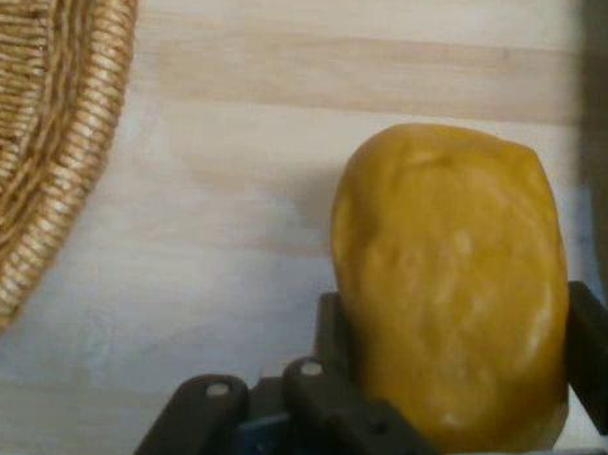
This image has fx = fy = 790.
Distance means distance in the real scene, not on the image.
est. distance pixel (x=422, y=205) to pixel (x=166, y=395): 125mm
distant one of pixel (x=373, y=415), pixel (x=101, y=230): pixel (x=101, y=230)
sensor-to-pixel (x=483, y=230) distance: 164mm
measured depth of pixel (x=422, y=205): 165mm
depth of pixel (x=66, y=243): 257mm
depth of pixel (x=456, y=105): 251mm
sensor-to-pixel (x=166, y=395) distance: 253mm
